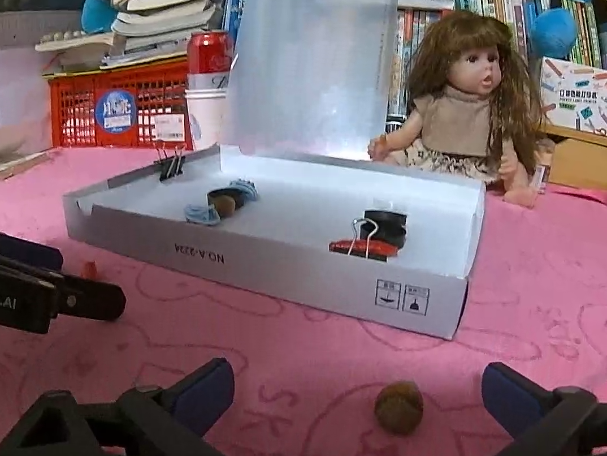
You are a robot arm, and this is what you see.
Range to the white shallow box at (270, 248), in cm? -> The camera is 22.0 cm from the white shallow box at (270, 248).
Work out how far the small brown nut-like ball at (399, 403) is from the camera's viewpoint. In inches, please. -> About 6.0 in from the camera.
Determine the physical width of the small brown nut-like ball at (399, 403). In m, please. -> I'd estimate 0.019 m.
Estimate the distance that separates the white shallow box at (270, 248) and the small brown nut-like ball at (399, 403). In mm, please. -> Straight line: 110 mm.
